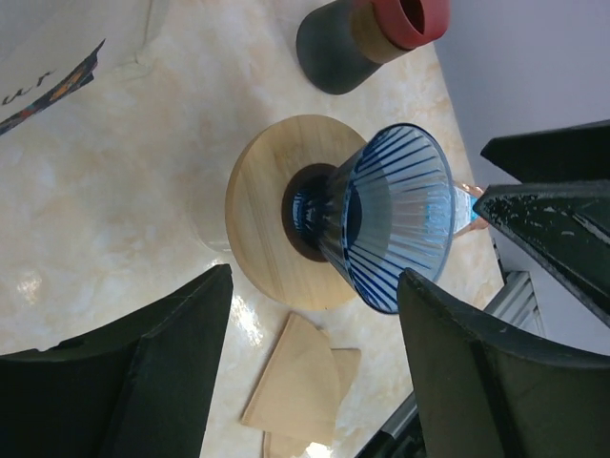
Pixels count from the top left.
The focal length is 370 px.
the point at column 335, row 262 or the dripper at column 393, row 216 farther away: The dripper at column 393, row 216
estimated depth of the point at column 533, row 318: 26.5 in
direct distance the filter at column 300, row 389–the point at column 136, row 288: 7.7 in
farther target (the filter at column 300, row 389, the point at column 54, row 271): The filter at column 300, row 389
distance from camera to the point at column 239, row 48: 13.8 in
camera-nearest of the point at column 584, row 265 and the point at column 136, row 288: The point at column 584, row 265
